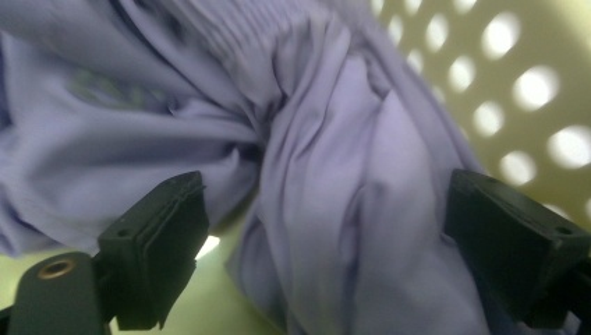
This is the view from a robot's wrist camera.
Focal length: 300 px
The scene depth at the purple cloth near (349,140) is 3 inches.
The Euclidean distance from the purple cloth near (349,140) to the spot at pixel (262,250) measures 2 inches.
Seen from the camera, the spot at pixel (262,250) lies at a depth of 4 inches.
